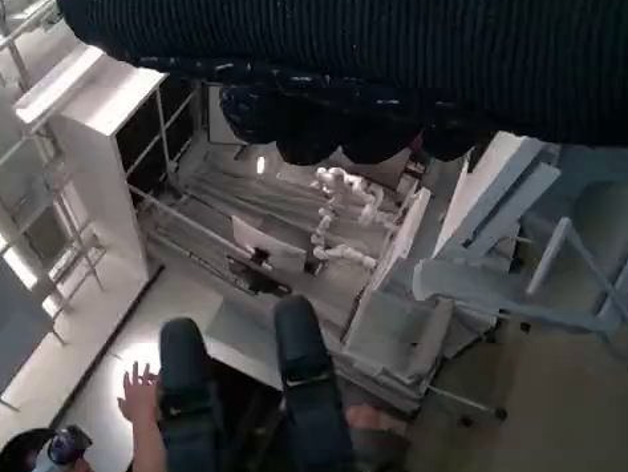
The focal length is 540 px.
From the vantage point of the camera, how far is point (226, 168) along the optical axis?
525.2 centimetres

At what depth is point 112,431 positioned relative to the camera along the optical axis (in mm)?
4048

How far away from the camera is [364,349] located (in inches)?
123.61

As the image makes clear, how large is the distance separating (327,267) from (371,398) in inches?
44.45

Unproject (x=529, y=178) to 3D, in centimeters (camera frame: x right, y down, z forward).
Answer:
(56.4, -15.1, 140.1)

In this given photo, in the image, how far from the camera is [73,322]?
4304mm

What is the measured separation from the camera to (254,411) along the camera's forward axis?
157.14 inches

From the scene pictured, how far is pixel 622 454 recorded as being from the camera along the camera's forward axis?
164.5cm

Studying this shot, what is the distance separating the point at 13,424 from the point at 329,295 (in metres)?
2.563

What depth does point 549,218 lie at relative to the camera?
1741 millimetres

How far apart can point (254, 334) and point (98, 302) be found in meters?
1.309

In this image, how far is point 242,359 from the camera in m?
4.397

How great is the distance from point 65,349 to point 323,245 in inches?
87.05

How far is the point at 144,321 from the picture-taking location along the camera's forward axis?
4.465 metres

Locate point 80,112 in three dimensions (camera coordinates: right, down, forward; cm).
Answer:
(-134.0, -70.9, 300.9)

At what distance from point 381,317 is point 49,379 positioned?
264.3 centimetres

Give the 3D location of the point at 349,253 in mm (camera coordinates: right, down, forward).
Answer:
(295, 139, 4428)
